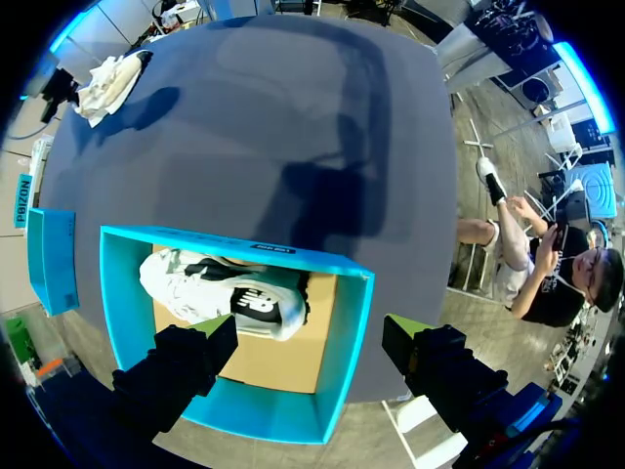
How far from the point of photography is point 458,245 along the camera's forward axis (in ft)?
3.873

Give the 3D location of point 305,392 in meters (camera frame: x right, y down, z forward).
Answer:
(-0.012, 0.313, 0.338)

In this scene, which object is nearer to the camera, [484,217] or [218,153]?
[218,153]

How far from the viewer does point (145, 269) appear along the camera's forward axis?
25.2 centimetres

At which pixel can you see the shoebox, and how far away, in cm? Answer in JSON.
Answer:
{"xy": [352, 338], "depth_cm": 21.5}

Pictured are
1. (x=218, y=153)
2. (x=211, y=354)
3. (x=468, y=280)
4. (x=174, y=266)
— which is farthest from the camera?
(x=468, y=280)

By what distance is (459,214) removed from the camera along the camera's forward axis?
116.5 centimetres

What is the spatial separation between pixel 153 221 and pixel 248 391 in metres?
0.383

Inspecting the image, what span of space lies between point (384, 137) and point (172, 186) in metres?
0.412

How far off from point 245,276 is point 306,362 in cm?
21.3

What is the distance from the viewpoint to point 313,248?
33.7 cm

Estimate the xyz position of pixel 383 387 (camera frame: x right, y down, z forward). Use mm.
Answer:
(163, 335, 358)

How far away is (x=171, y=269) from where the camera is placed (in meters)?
0.250

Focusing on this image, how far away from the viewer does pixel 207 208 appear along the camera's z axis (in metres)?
0.325

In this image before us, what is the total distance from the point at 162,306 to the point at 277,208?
30.5 centimetres

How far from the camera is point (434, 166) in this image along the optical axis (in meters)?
0.347

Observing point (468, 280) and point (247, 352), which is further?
point (468, 280)

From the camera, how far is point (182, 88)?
31.0 cm
